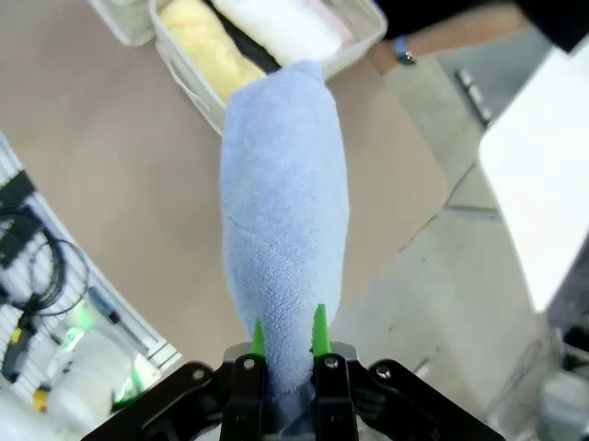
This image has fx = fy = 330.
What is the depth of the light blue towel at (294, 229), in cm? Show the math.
Actual span ≈ 6.2 cm
Edges: (224, 232), (346, 228)
Span in pixels = √((346 − 224)² + (232 − 228)²) = 122 px
Depth = focal length × actual span ÷ span in pixels = 330 × 6.2 ÷ 122 = 16.8 cm
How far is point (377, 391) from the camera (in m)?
0.10
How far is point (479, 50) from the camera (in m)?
1.71
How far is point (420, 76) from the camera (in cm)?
160.4
